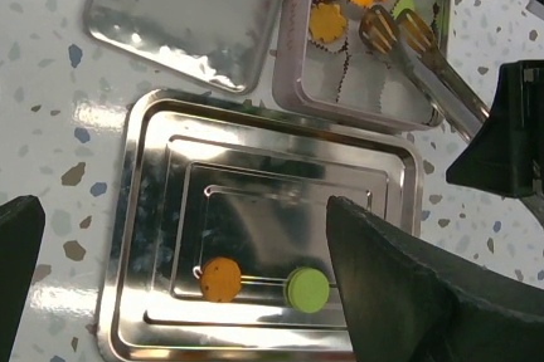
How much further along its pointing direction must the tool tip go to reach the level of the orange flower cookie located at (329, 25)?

34.1 cm from the fingertips.

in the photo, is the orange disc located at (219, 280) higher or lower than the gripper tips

The orange disc located at (219, 280) is lower in the photo.

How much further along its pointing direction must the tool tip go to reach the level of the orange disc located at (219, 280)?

12.0 cm from the fingertips.

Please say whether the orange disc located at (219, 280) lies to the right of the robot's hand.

Yep.

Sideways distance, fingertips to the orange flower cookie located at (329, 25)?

Close to 13.7 cm to the right.

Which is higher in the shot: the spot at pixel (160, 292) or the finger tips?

The finger tips are higher in the shot.

